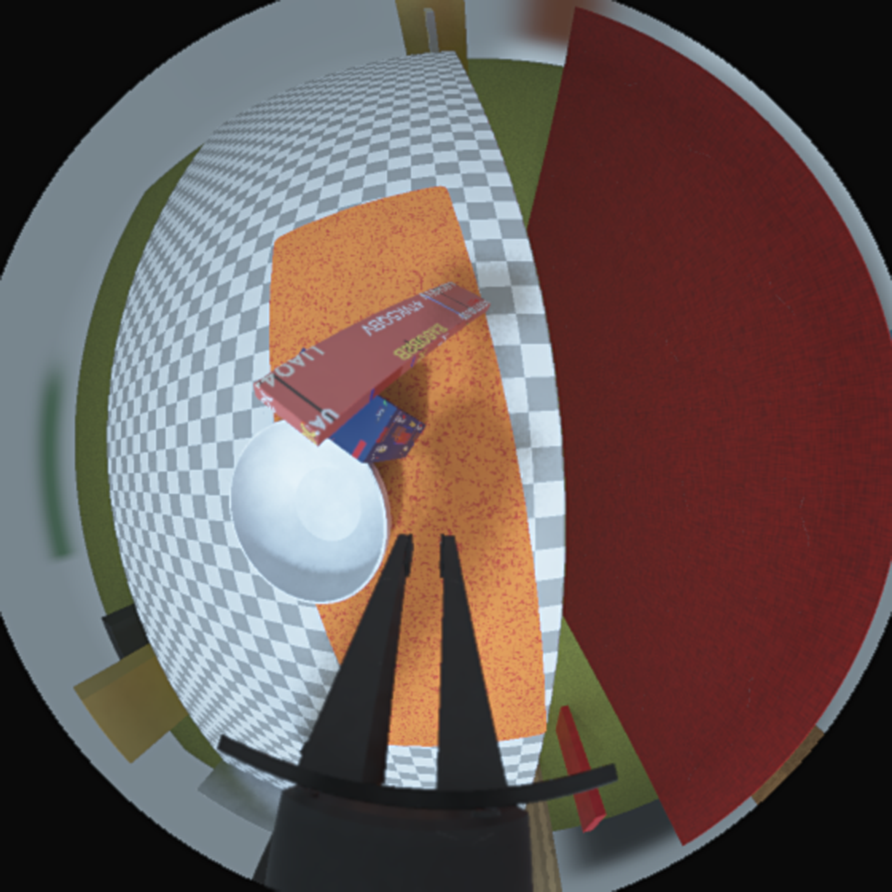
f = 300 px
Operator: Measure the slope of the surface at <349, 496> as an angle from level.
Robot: approximately 1°
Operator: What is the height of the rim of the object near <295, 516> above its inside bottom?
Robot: approximately 0.051 m
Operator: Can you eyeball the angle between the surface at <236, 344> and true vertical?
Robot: approximately 90°
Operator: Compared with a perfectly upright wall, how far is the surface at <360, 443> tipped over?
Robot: approximately 89°
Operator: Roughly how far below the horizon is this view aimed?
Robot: approximately 86°
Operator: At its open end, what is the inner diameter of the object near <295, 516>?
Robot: approximately 0.137 m
